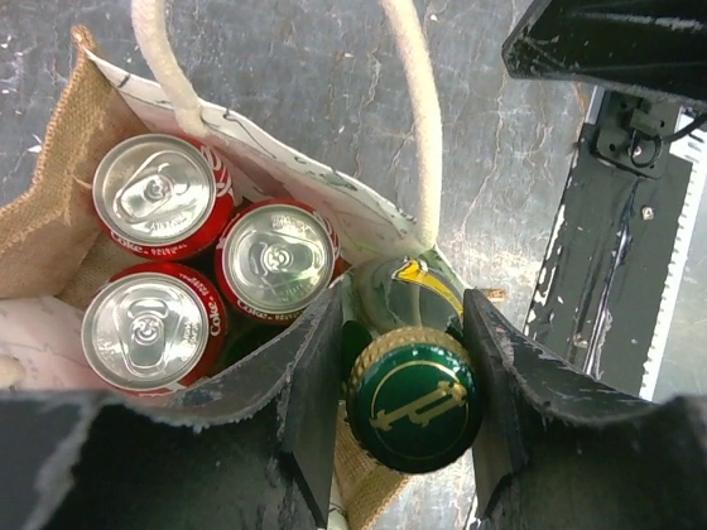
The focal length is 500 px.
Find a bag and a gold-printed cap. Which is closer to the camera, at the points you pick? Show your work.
Bag: at (57, 259), depth ≈ 24.6 cm
Gold-printed cap: at (413, 391), depth ≈ 10.1 cm
Compare the depths: 10.1 < 24.6
Answer: gold-printed cap
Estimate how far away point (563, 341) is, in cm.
39.9
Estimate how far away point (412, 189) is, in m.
0.380
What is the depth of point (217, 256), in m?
0.241
